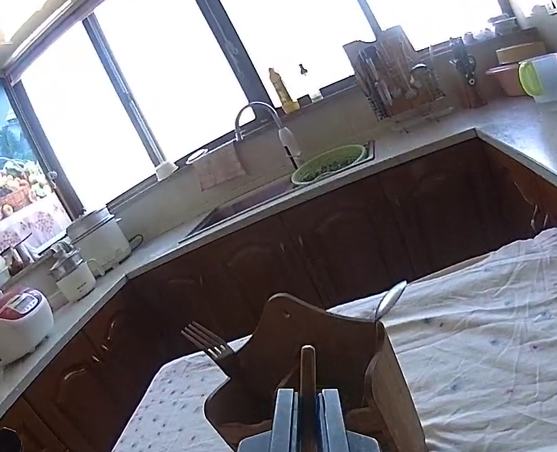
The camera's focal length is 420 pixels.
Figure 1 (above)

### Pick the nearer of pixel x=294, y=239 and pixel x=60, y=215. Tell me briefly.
pixel x=294, y=239

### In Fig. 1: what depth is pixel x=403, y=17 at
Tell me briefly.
1.77 m from the camera.

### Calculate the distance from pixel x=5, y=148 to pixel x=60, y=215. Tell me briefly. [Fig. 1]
About 0.56 m.

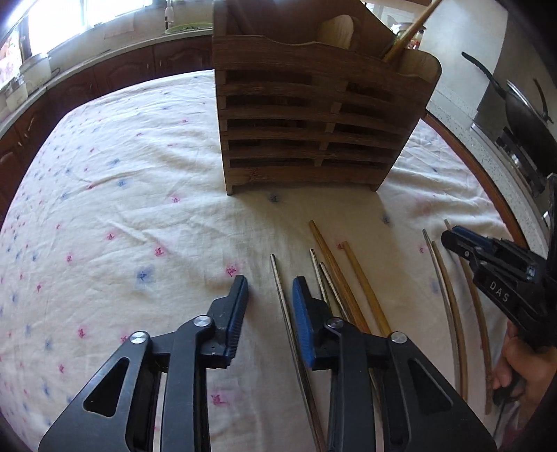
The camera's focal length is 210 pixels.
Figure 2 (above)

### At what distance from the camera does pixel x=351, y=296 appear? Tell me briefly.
It's roughly 0.13 m from the lens.

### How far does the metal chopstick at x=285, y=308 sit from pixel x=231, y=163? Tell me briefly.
Roughly 0.10 m.

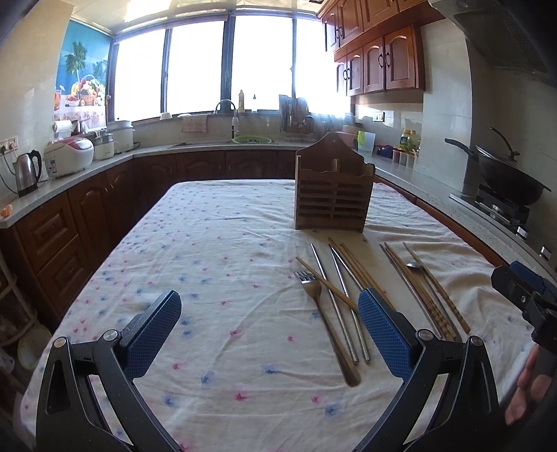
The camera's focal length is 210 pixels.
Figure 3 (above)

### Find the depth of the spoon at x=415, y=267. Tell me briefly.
I'd say 0.30 m.

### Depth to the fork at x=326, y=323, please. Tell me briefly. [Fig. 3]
Depth: 0.21 m.

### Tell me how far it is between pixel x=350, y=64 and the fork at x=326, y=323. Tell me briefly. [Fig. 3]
They're about 1.95 m apart.

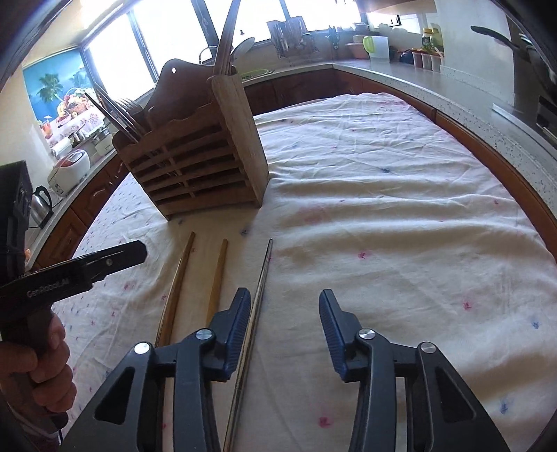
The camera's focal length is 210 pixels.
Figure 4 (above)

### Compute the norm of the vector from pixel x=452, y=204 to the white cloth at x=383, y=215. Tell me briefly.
They're about 0.08 m apart.

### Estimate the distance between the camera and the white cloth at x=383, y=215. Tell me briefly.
The depth is 0.17 m.

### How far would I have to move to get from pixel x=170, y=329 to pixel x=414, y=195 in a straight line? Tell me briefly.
That's roughly 0.25 m.

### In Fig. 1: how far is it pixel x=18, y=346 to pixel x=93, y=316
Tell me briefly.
Looks like 0.31 m.

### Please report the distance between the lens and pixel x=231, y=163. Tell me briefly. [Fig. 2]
0.14 m.

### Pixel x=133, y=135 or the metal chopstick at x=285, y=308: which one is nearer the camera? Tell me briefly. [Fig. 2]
Going with the metal chopstick at x=285, y=308.

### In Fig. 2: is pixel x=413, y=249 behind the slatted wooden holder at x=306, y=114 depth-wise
Yes.

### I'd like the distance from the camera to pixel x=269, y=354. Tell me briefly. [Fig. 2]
Roughly 0.10 m from the viewpoint.

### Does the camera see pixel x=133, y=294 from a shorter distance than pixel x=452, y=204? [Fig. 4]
No.

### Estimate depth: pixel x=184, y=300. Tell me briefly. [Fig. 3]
0.23 m or so.

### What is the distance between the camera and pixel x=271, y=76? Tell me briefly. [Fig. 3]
Pixel x=271, y=76 sits about 1.74 m away.

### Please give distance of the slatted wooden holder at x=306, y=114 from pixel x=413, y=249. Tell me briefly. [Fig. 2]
Approximately 0.14 m.

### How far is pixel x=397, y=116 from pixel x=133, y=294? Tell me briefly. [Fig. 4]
Roughly 0.48 m in a straight line.

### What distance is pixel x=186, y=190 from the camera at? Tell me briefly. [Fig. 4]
Approximately 0.22 m.

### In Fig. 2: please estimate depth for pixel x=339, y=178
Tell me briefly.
I'd say 0.17 m.

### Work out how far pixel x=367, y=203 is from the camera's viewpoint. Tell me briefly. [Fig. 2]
That's 0.17 m.

